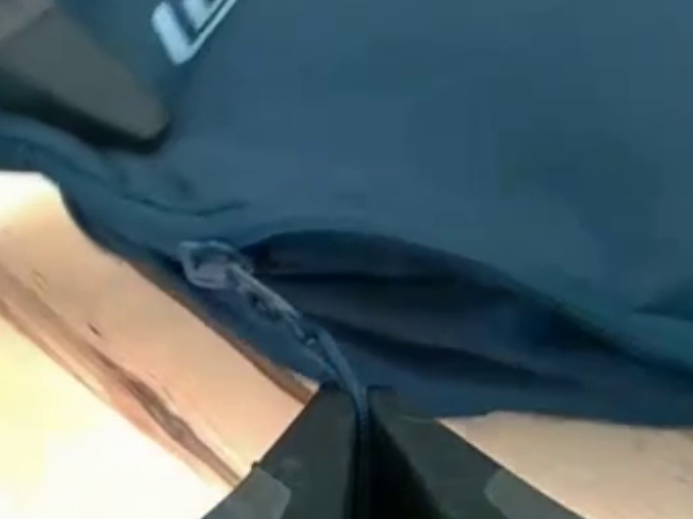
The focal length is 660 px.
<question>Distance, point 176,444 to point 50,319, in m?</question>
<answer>~0.063m</answer>
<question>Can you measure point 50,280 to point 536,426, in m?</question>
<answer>~0.161m</answer>
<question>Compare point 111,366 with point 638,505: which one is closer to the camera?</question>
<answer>Point 638,505</answer>
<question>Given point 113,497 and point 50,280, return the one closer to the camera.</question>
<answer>Point 113,497</answer>
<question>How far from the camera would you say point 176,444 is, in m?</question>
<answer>~0.188m</answer>
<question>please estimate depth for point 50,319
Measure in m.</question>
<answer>~0.210m</answer>
